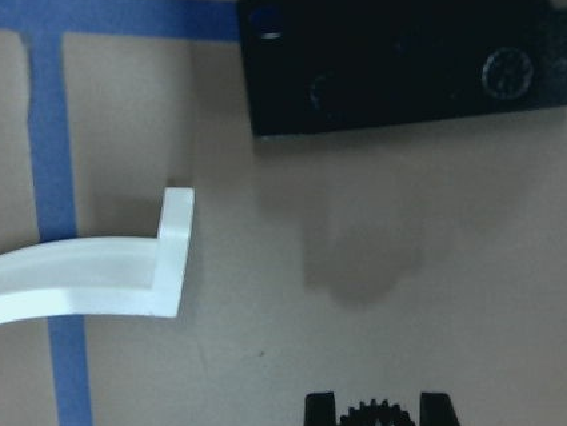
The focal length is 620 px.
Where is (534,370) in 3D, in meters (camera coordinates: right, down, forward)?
(0.086, 0.054, 0.206)

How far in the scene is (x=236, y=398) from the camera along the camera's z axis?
0.20m

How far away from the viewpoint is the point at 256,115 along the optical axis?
155mm

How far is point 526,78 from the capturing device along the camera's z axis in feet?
0.52

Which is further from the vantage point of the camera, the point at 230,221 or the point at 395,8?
the point at 230,221

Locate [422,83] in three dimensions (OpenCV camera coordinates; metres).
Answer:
(0.035, -0.033, 0.156)

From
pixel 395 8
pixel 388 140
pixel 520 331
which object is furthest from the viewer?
pixel 520 331

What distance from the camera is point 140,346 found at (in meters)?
0.19

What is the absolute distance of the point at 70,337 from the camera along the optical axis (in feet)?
0.61

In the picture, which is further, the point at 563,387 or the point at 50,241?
the point at 563,387

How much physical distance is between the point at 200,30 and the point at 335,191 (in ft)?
0.19

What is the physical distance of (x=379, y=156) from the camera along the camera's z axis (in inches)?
6.81

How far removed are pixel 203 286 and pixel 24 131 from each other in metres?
0.06

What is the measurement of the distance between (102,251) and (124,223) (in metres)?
0.01

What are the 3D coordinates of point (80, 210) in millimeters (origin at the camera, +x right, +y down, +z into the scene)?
(-55, -1, 172)

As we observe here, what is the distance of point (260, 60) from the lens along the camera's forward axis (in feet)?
0.49

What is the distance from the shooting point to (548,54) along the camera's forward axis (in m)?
0.16

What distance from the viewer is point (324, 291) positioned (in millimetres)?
188

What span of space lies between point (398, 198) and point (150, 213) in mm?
70

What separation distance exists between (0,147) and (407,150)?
10.8cm

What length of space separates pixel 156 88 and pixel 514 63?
0.303 feet

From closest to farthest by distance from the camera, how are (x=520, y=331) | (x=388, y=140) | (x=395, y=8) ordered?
(x=395, y=8)
(x=388, y=140)
(x=520, y=331)

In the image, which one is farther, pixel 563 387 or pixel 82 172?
pixel 563 387
